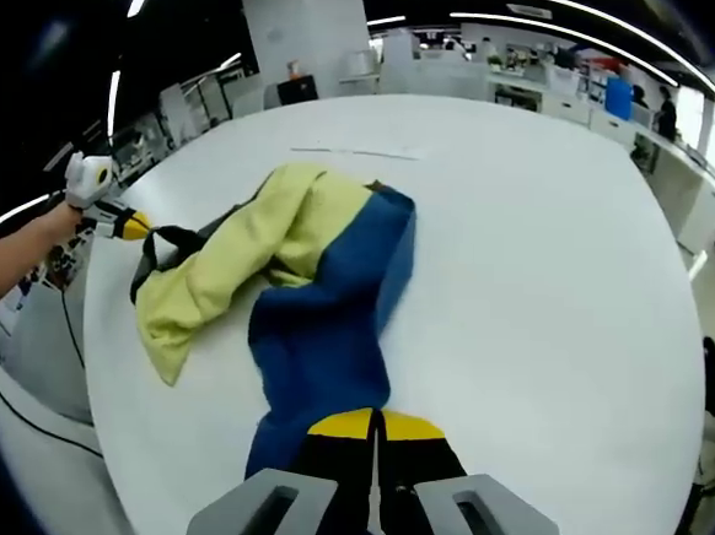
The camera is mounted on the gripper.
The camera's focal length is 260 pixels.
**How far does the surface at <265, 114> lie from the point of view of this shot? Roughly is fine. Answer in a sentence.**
From the lens, the surface at <265, 114> is about 114 cm away.

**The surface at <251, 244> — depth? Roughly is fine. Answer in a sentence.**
Looking through the camera, the surface at <251, 244> is about 20 cm away.

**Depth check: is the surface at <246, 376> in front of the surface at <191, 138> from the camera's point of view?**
Yes.

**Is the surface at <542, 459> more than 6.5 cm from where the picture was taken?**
Yes.

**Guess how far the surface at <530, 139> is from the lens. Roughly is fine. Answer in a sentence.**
From the look of it, the surface at <530, 139> is 40 cm from the camera.

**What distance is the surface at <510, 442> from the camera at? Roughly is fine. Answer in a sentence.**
From the look of it, the surface at <510, 442> is 10 cm from the camera.

